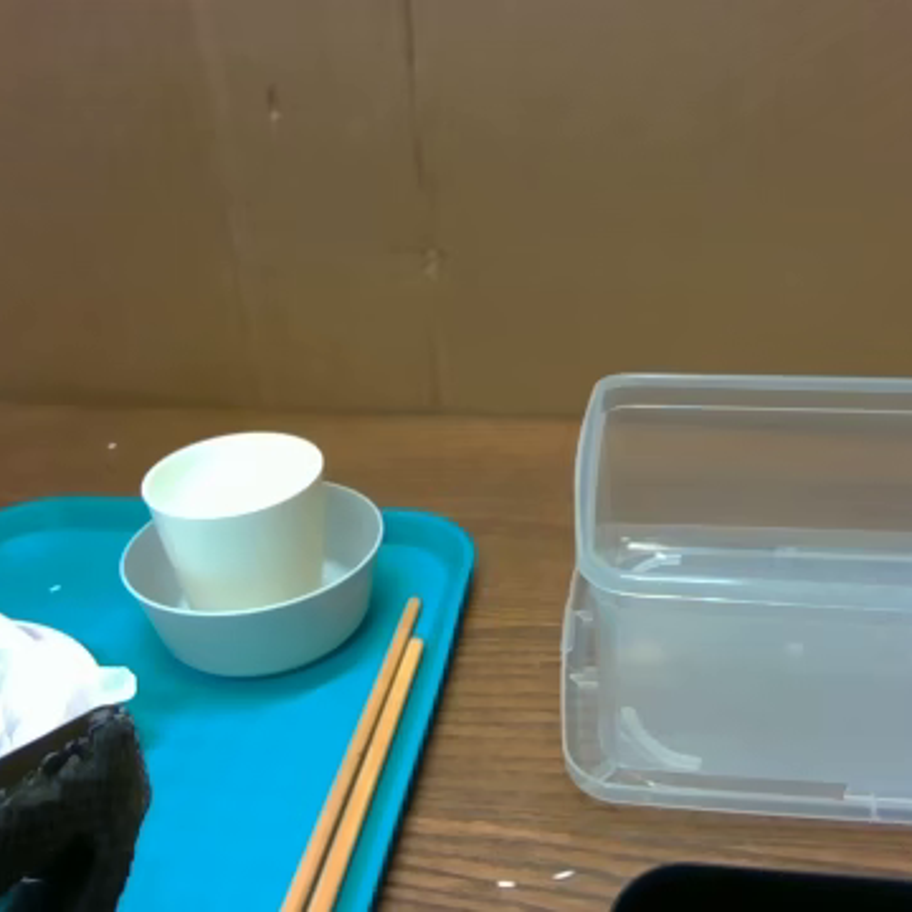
Q1. Someone directly in front of the camera, looking back at it, wants to face the white cup. Should they turn right or left?
A1. right

Q2. Looking at a transparency of this image from the side where it reads correctly, is the teal tray at (244, 738) to the right or left?
A2. left

